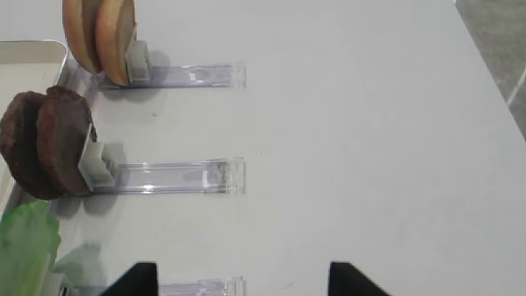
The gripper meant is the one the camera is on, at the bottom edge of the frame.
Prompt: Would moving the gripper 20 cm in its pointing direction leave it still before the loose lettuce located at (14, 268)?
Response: no

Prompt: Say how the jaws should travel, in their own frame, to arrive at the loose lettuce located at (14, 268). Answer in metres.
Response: 0.126 left, then 0.056 down, then 0.108 forward

